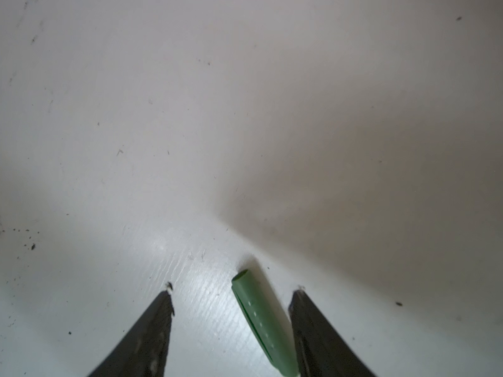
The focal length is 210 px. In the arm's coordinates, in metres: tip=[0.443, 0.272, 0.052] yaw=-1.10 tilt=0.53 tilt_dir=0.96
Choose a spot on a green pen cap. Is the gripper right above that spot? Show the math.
Green pen cap: at (258, 312)
Spot straight below the gripper: (242, 275)
Offset right in the image ~ 0.010 m
Offset up in the image ~ -0.018 m
Image right, in the arm's axes = (cos(yaw), sin(yaw)) = (cos(-1.10), sin(-1.10)) = (0.454, -0.891)
Image up, in the arm's axes = (-sin(yaw), cos(yaw)) = (0.891, 0.454)
Move = offset right * image right + offset up * image up = 0.010 * (0.454, -0.891) + (-0.018) * (0.891, 0.454) = (-0.011, -0.017) m
Goal = tip + move = (0.443, 0.272) + (-0.011, -0.017) = (0.432, 0.255) m
Distance to move = sqrt((-0.011)**2 + (-0.017)**2) = 0.02025 m
Lined up (within 0.02 m)? 0.02025 >= 0.02, so no
